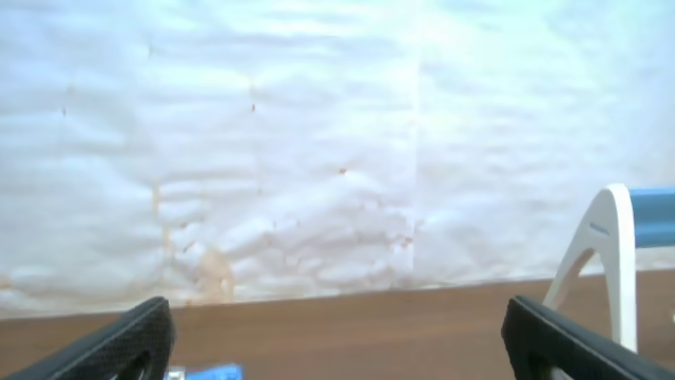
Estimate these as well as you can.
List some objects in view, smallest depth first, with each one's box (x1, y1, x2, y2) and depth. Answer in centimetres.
1. white and blue rack: [543, 184, 675, 352]; 39.8 cm
2. blue plastic object: [630, 188, 675, 248]; 41.1 cm

